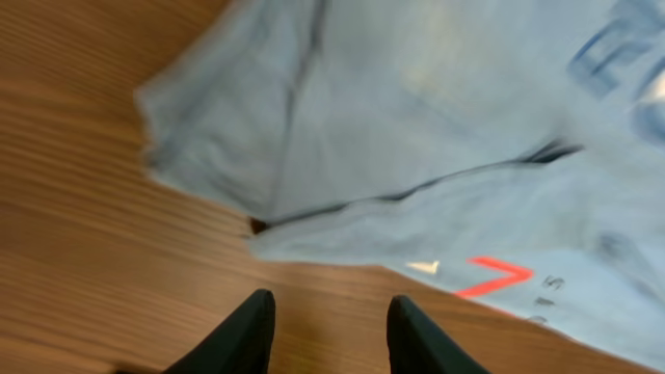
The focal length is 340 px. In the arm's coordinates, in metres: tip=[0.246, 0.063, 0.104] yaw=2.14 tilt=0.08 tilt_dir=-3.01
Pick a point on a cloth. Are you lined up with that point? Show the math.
Cloth: pixel (430, 131)
Going straight down, the gripper lands at: (326, 176)
Error right in the image ≈ 0.056 m
Error up in the image ≈ 0.028 m
Image right, in the arm's axes = (cos(yaw), sin(yaw)) = (cos(2.14), sin(2.14)) = (-0.539, 0.842)
Image up, in the arm's axes = (-sin(yaw), cos(yaw)) = (-0.842, -0.539)
Move = error right * image right + error up * image up = 0.056 * (-0.539, 0.842) + 0.028 * (-0.842, -0.539) = (-0.054, 0.032) m
Goal = tip + move = (0.246, 0.063) + (-0.054, 0.032) = (0.192, 0.095) m
Length of the move = sqrt((-0.054)^2 + 0.032^2) = 0.063 m
Lined up (within 0.02 m)? 0.063 >= 0.02, so no
